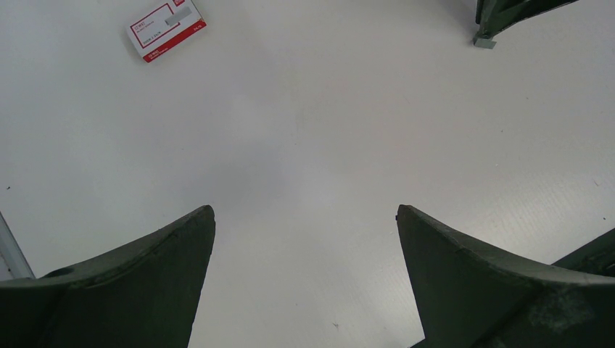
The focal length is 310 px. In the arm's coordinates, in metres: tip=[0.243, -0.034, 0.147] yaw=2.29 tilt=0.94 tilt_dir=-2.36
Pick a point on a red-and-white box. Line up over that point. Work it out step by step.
Red-and-white box: pixel (161, 28)
Where the gripper would land: (320, 204)
Error right in the picture ≈ -0.148 m
Error up in the picture ≈ 0.165 m
Picture right, in the arm's axes = (cos(yaw), sin(yaw)) = (cos(2.29), sin(2.29)) = (-0.659, 0.752)
Picture up, in the arm's axes = (-sin(yaw), cos(yaw)) = (-0.752, -0.659)
Move = error right × picture right + error up × picture up = -0.148 × (-0.659, 0.752) + 0.165 × (-0.752, -0.659) = (-0.027, -0.220) m
Goal = tip + move = (0.243, -0.034) + (-0.027, -0.220) = (0.216, -0.254) m
Distance to move = √((-0.027)² + (-0.220)²) = 0.222 m
Lined up already (within 0.02 m)? 0.222 ≥ 0.02, so no
